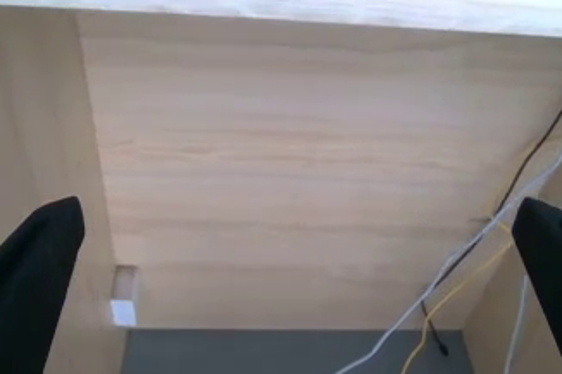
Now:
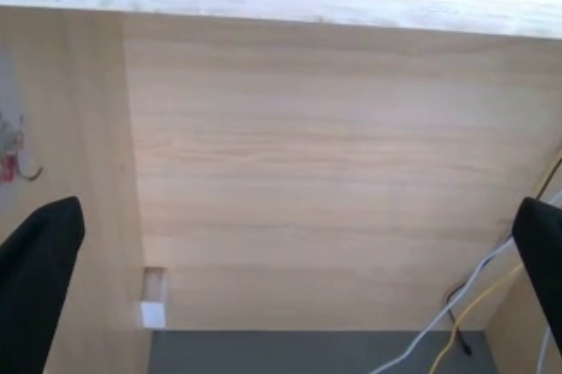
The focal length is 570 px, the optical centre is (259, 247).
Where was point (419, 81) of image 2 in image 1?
[380, 79]
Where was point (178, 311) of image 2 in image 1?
[149, 309]
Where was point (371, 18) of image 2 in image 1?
[218, 8]
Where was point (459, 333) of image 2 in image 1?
[433, 332]
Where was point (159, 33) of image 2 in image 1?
[114, 31]
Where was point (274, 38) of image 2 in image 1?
[231, 36]
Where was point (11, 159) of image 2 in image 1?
out of view
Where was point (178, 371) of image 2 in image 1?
[151, 369]
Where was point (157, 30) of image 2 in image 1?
[113, 27]
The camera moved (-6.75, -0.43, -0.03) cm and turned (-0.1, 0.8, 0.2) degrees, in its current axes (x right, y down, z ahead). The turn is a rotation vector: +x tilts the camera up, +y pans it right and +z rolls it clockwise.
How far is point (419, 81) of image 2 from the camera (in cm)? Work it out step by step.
Match in image 1: (380, 79)
Lens distortion: small
Without the rotation = (380, 79) rotated by (0.1, -0.8, -0.2) degrees = (371, 78)
Shift in x = 371 - 419 = -48 px
Pixels from centre = 371 - 259 = 112 px
Depth = (focal length * move right - pixels from centre * move ahead) / shift = (570 * (-6.75) - 112 * (-0.03)) / (-48) = (-3847.5 - (-3.36)) / (-48) = -3844.14 / (-48) = 80.1 cm
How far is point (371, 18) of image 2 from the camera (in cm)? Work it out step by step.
Match in image 1: (218, 8)
Lens distortion: small
Without the rotation = (218, 8) rotated by (0.1, -0.8, -0.2) degrees = (209, 7)
Shift in x = 209 - 371 = -162 px
Pixels from centre = 209 - 259 = -50 px
Depth = (focal length * move right - pixels from centre * move ahead) / shift = (570 * (-6.75) - (-50) * (-0.03)) / (-162) = (-3847.5 - 1.5) / (-162) = -3849 / (-162) = 23.8 cm
